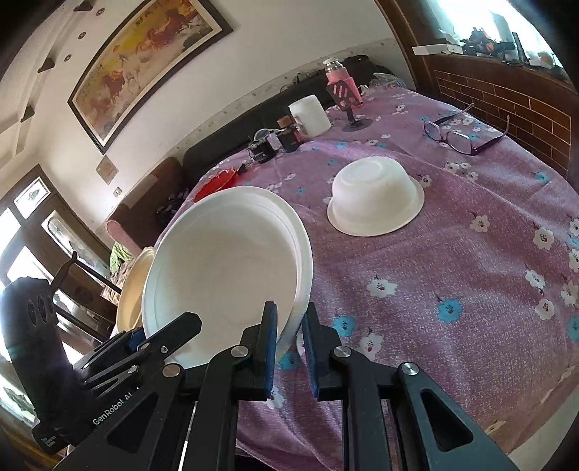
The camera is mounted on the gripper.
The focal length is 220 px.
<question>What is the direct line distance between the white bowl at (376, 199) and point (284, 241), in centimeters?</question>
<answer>12.6 centimeters</answer>
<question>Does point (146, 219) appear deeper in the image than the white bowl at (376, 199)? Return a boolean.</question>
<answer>true</answer>
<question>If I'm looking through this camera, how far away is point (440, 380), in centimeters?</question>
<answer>10.3 centimeters</answer>
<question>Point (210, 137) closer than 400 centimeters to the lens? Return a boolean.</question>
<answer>true</answer>
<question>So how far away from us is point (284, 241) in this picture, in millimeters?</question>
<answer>160 millimeters</answer>
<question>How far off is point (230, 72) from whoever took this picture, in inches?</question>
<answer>53.3 inches</answer>
